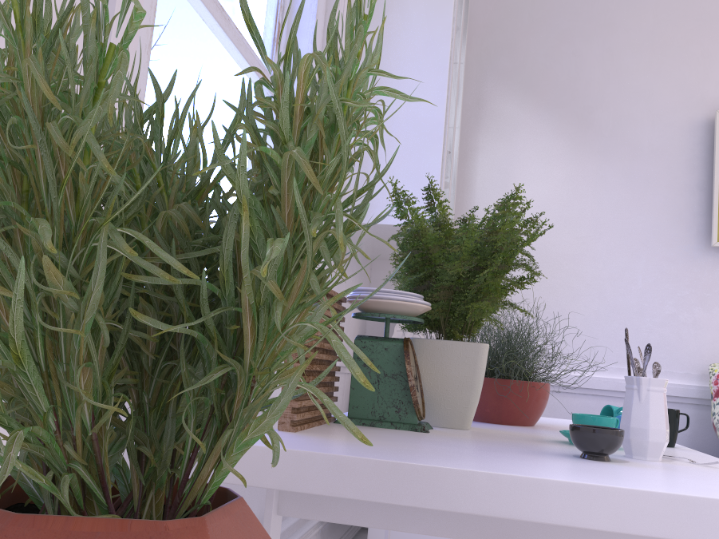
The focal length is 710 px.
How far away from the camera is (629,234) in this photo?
3.29 m

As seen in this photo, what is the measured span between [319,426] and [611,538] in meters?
0.50

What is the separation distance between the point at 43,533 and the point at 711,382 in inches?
128

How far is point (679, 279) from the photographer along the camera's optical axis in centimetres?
322

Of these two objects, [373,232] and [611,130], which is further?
[611,130]

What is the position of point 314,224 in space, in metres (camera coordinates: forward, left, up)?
(0.24, 0.02, 0.02)

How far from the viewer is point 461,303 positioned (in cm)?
141

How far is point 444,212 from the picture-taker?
1.49 meters

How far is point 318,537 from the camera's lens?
2648 millimetres

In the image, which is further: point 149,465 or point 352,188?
point 352,188

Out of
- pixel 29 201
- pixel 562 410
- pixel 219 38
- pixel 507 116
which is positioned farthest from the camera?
pixel 507 116

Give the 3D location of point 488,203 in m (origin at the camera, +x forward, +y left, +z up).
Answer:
(3.43, -0.62, 0.32)

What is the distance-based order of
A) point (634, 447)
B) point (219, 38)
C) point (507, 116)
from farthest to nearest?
point (507, 116) → point (219, 38) → point (634, 447)

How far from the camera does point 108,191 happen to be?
0.27 meters

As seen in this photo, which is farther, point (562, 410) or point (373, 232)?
point (562, 410)

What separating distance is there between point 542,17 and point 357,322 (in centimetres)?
176

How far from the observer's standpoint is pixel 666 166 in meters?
3.31

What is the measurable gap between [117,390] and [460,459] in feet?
2.28

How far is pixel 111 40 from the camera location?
3.42ft

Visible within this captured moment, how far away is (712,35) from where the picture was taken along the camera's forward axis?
336 centimetres

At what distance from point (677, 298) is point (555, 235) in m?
0.60

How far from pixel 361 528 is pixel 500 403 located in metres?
1.89

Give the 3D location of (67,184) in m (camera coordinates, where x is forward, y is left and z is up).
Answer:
(0.21, 0.09, 0.03)
